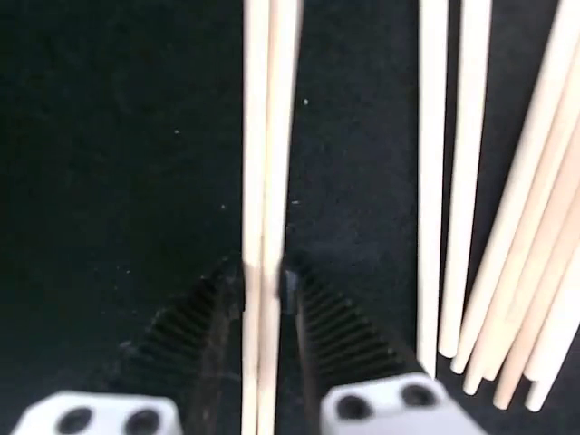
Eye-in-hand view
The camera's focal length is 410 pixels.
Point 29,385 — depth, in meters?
That's 0.143 m.

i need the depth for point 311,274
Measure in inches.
Its depth is about 4.4 in.

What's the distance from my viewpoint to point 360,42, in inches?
Depth: 3.8 in.

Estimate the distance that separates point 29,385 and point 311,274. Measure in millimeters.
About 110 mm.

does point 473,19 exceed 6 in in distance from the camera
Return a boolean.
False

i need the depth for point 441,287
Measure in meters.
It's 0.127 m away.

